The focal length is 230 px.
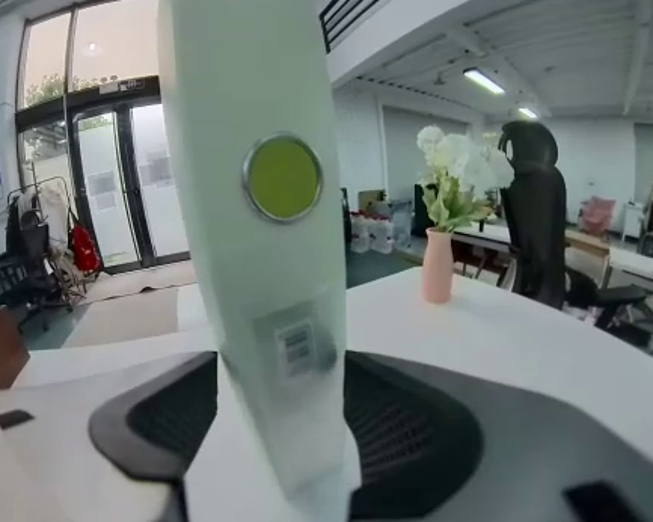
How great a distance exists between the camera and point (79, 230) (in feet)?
5.67

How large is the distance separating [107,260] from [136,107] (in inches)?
87.35

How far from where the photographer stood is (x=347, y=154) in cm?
343.2

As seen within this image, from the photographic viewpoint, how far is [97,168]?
1.90 metres

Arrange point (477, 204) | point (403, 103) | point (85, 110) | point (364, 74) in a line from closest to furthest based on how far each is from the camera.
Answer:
point (477, 204) < point (85, 110) < point (364, 74) < point (403, 103)

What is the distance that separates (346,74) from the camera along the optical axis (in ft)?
8.10

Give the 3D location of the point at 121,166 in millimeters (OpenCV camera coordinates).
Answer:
(-2669, -1228, 2073)

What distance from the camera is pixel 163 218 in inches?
101.65

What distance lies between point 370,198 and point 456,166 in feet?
12.24

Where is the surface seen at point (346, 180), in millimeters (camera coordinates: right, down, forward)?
(339, -1279, 3529)

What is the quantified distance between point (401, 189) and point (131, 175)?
451.4 centimetres

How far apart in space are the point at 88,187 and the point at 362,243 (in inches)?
150.36

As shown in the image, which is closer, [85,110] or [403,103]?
[85,110]

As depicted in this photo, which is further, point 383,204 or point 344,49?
point 383,204

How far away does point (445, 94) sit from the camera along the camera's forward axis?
382.1 cm

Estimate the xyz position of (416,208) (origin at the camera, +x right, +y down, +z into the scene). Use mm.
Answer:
(1761, -967, 4294)

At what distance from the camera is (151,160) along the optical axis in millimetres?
2283

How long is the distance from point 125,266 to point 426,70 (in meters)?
5.42

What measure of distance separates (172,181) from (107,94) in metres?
1.58

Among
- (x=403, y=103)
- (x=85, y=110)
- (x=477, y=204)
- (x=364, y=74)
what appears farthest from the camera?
(x=403, y=103)

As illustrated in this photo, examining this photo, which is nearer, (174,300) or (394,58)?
(174,300)

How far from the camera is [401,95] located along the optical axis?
367.8 cm

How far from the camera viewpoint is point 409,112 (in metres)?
3.91
